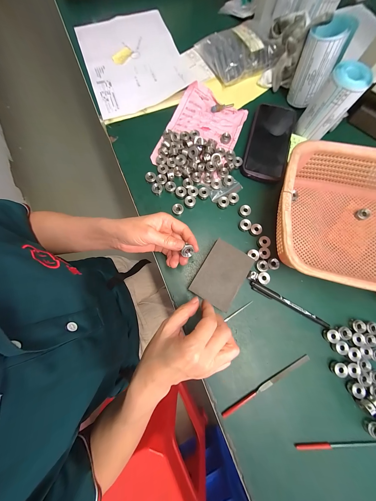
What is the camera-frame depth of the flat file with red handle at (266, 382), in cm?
25.2
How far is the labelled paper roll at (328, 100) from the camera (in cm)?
30.0
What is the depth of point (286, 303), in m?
0.272
